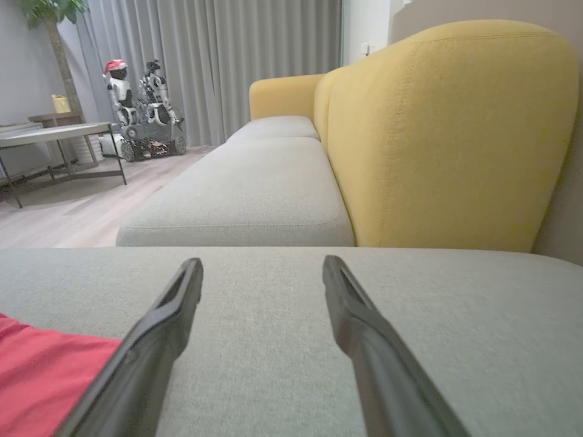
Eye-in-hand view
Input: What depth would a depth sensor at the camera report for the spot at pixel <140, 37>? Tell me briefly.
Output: Approximately 3.46 m.
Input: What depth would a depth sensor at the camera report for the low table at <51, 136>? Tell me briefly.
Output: Approximately 1.87 m.
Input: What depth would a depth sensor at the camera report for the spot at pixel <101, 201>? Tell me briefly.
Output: Approximately 1.93 m.
